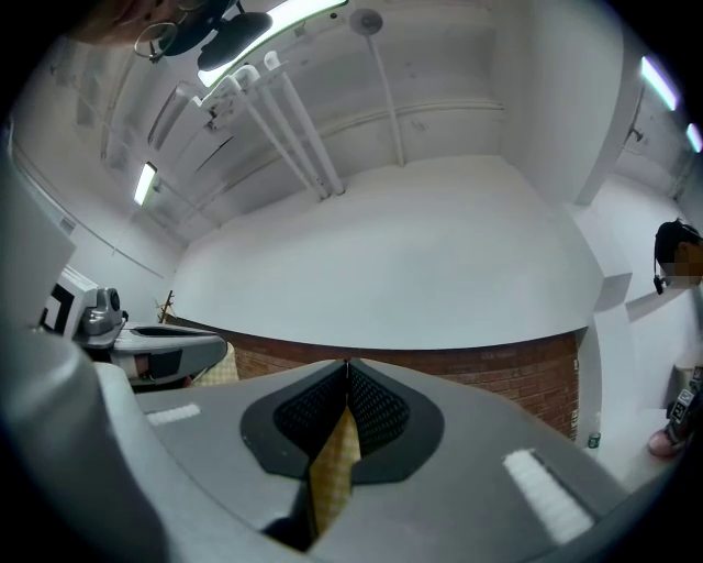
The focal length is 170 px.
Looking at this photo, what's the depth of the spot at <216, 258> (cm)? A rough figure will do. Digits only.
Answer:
194
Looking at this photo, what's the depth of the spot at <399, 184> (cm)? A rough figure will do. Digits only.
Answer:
128
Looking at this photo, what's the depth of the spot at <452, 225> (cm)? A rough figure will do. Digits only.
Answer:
95
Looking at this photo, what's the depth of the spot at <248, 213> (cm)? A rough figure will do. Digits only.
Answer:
213
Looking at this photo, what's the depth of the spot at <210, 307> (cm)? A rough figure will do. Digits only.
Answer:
154
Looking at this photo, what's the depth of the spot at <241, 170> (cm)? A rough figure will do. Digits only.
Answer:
157
